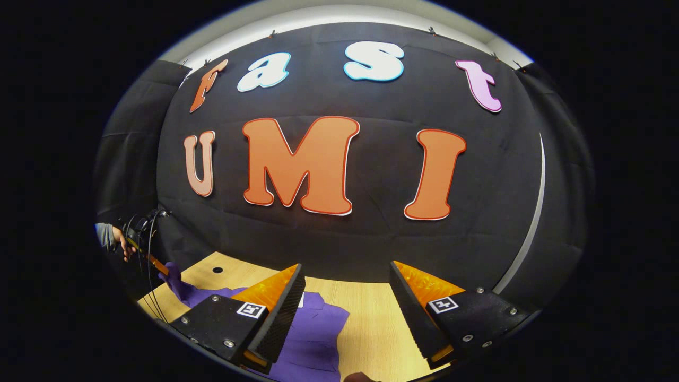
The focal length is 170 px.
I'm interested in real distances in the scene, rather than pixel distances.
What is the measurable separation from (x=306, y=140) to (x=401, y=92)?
0.311 metres

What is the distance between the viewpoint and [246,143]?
44.6cm

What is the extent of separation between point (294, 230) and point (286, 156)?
268 mm

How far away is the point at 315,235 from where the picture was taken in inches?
20.96

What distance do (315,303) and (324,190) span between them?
43.9 cm

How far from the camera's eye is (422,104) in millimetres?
373

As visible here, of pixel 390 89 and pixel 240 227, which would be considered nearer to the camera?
pixel 390 89

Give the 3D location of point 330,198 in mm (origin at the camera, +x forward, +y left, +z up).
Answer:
(473, 30, -10)

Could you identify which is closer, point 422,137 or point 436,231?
point 422,137

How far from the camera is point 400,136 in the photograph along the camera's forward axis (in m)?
0.407

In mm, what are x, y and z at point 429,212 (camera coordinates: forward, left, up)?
(470, -270, -58)

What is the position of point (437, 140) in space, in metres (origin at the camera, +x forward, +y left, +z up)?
(0.398, -0.269, 0.173)

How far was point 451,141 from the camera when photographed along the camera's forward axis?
1.291ft

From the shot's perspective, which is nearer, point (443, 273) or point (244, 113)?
point (244, 113)

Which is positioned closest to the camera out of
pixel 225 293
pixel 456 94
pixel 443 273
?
pixel 456 94

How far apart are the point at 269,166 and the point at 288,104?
0.708ft

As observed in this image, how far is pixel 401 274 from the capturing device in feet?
0.383

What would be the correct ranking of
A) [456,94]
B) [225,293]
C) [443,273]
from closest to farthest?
1. [456,94]
2. [225,293]
3. [443,273]

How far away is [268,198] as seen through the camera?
19.44 inches

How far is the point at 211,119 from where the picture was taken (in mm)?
450

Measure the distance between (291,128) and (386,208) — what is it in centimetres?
37.3

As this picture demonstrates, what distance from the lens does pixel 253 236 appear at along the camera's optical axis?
575mm

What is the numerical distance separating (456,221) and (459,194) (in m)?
0.109
